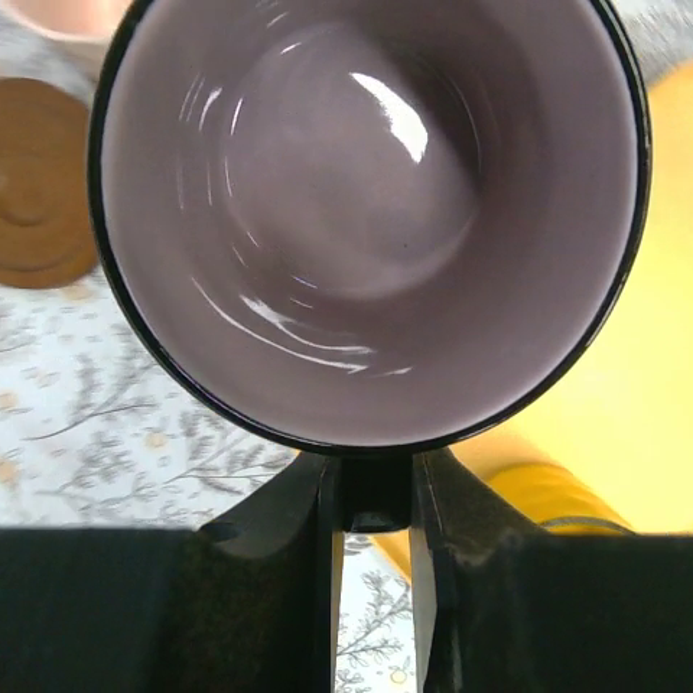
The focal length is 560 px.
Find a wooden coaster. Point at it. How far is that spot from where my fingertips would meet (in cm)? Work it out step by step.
Where the fingertips would meet: pixel (377, 424), depth ≈ 14.9 cm
Wooden coaster: pixel (7, 186), depth ≈ 29.8 cm
Forward = object depth − fingertip depth = 29.8 − 14.9 = 14.9 cm
Right of the fingertips ≈ -20.2 cm
Down from the fingertips ≈ -10.8 cm
Straight-line distance = √(forward² + right² + down²) = √(14.9² + (-20.2)² + (-10.8)²) = 27.3 cm
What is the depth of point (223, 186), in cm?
11.3
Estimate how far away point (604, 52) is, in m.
0.085
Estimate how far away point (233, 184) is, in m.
0.114
